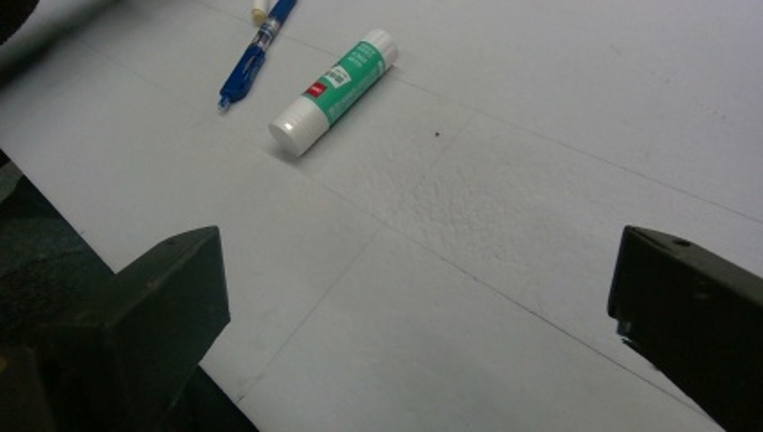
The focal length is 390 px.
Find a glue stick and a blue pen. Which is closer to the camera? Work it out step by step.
Glue stick: at (324, 103), depth ≈ 22.9 cm
Blue pen: at (234, 90), depth ≈ 27.1 cm
Depths: 22.9 < 27.1
Answer: glue stick
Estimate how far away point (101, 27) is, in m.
0.37
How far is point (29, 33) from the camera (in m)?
0.38
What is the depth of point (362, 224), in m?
0.21
